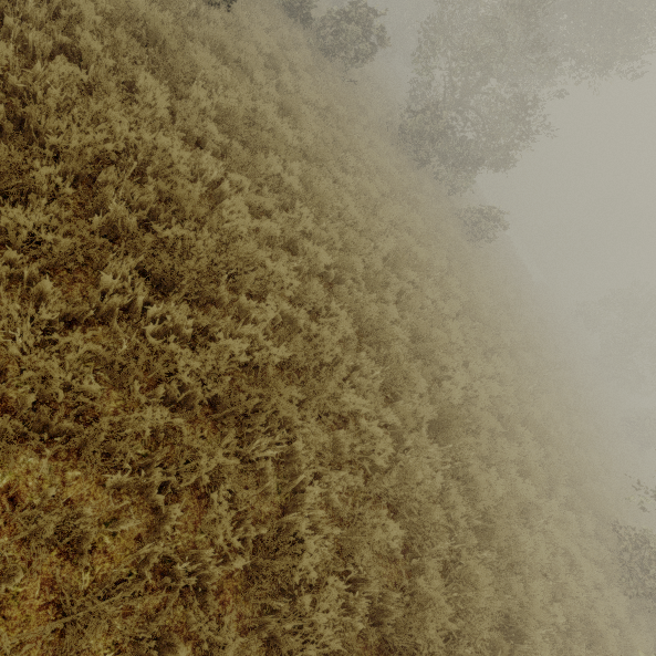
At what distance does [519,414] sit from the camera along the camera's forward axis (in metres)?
10.8

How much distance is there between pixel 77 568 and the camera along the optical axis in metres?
2.55

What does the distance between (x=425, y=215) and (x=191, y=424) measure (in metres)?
13.4

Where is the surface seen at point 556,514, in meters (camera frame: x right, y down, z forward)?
(5.33, 4.34, 8.43)

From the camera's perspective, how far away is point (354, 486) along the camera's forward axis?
4.75m

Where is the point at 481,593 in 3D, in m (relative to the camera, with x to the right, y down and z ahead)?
(2.00, 3.46, 4.72)

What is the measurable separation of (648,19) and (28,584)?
24661 mm

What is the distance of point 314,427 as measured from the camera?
4.26 m

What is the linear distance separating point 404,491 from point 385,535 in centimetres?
88

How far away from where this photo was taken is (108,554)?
8.88 feet

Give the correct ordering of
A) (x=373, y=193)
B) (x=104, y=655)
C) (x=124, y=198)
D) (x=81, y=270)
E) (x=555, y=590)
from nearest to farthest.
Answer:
1. (x=104, y=655)
2. (x=81, y=270)
3. (x=124, y=198)
4. (x=555, y=590)
5. (x=373, y=193)

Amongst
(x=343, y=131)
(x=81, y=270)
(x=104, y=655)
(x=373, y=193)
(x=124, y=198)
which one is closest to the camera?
(x=104, y=655)

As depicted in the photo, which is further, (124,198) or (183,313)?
(124,198)

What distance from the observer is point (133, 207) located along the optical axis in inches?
168

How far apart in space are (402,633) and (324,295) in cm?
457

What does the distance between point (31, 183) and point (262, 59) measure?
9.41 metres

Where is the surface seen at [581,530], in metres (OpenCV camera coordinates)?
(6.96, 5.55, 9.97)

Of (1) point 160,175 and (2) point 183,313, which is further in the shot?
(1) point 160,175

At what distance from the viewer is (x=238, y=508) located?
11.0ft

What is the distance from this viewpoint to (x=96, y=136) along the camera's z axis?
3.70 metres

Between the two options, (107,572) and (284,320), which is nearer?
(107,572)

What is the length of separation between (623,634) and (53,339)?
12.6 metres

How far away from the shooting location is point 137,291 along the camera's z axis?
11.8 feet
